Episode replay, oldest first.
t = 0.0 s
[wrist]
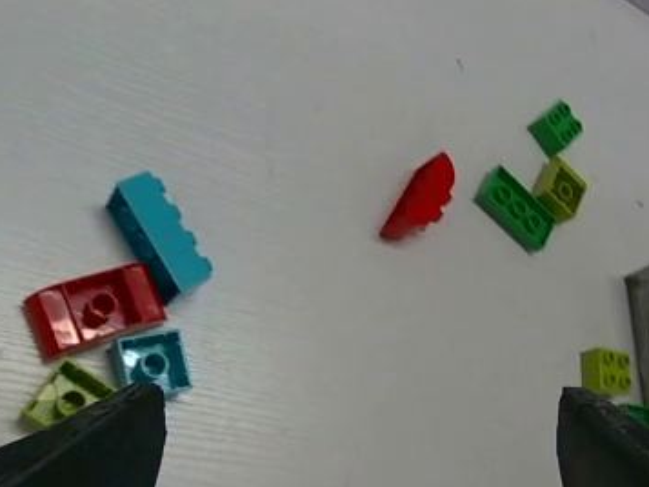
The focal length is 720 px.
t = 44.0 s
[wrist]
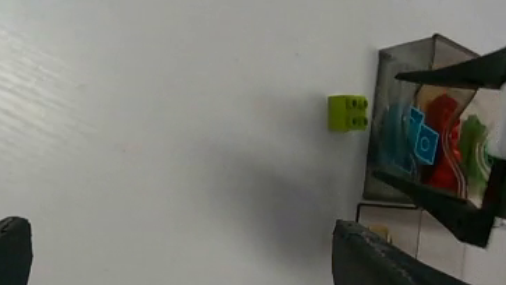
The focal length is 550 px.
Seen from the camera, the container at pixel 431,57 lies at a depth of 49.7 centimetres.
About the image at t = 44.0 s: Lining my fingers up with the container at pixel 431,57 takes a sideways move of 21.5 centimetres to the right.
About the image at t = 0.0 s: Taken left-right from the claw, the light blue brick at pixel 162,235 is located 10.7 centimetres to the left.
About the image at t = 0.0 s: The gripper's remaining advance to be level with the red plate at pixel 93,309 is 14.0 centimetres.
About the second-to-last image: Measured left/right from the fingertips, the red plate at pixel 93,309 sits 13.6 centimetres to the left.
